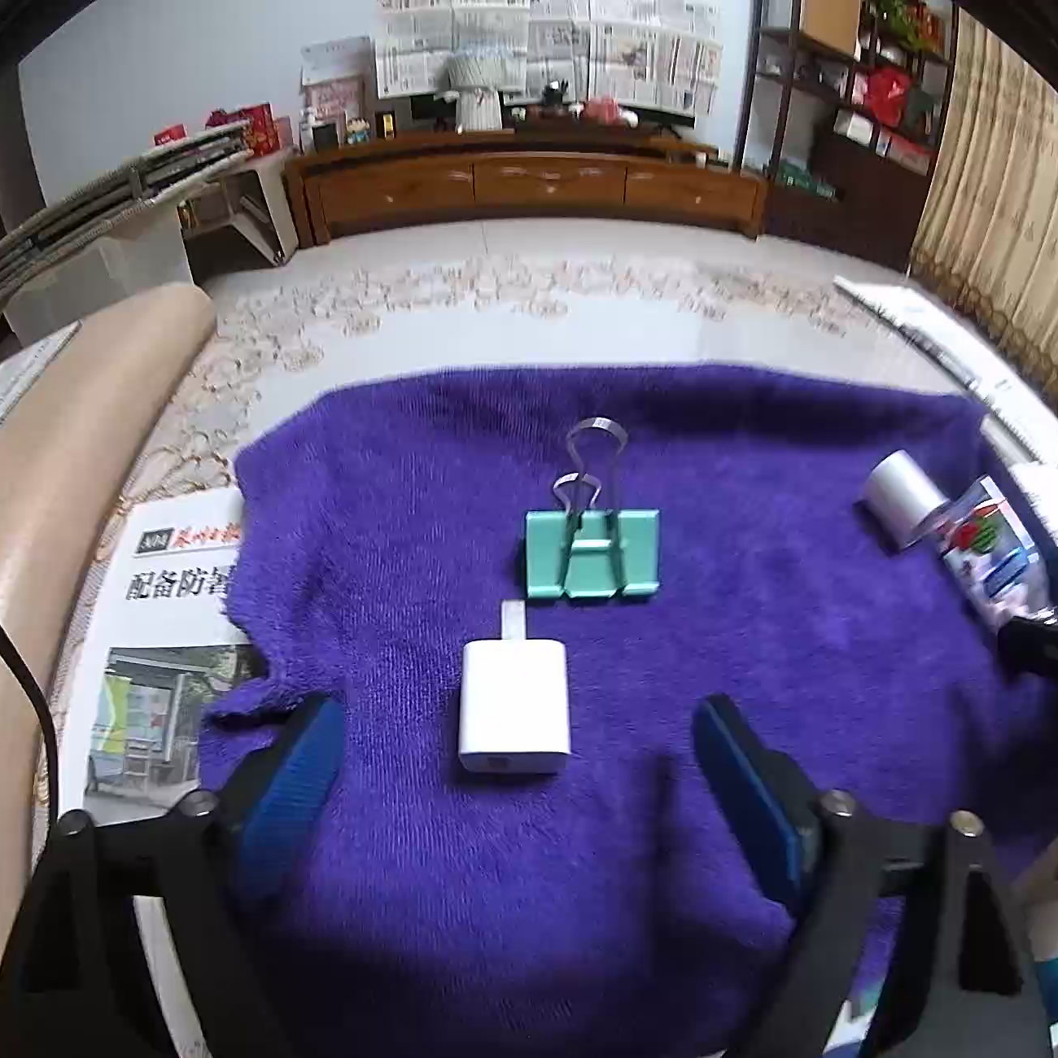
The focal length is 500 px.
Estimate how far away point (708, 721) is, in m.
0.103
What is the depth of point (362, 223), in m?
1.480
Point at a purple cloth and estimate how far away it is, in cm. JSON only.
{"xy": [588, 909], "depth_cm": 10.5}
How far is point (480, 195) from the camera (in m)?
1.448
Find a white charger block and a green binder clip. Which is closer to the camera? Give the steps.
White charger block: at (515, 729), depth ≈ 10.9 cm
Green binder clip: at (583, 553), depth ≈ 15.3 cm
Comparison: 10.9 < 15.3
Closer to the camera: white charger block
